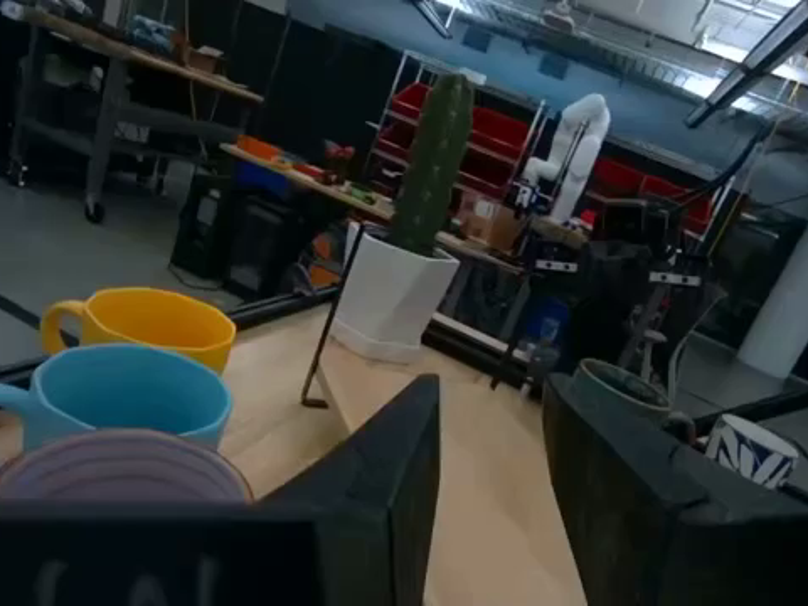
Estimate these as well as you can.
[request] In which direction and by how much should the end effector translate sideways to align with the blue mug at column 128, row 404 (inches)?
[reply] left: 7.2 in
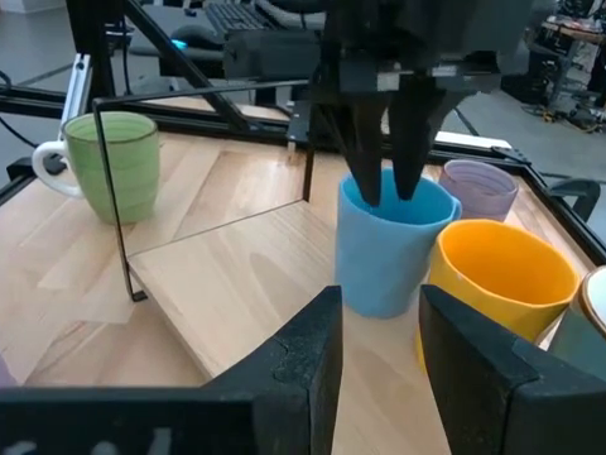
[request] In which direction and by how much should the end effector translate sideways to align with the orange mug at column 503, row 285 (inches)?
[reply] right: 4.0 in
